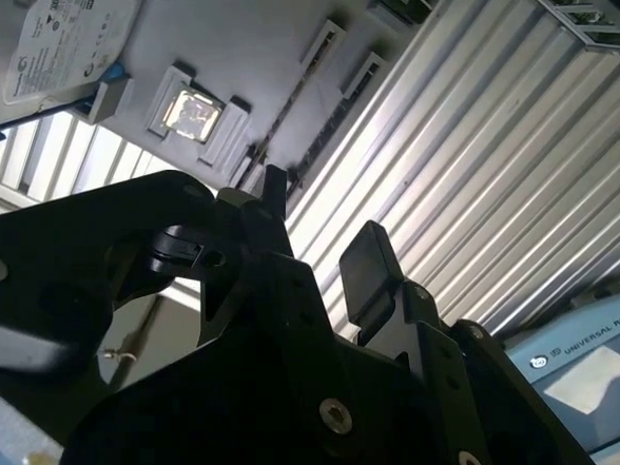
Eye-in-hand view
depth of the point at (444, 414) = 7 cm
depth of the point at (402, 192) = 36 cm
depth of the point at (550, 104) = 32 cm
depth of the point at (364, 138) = 33 cm
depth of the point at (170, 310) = 47 cm
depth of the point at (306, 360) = 7 cm
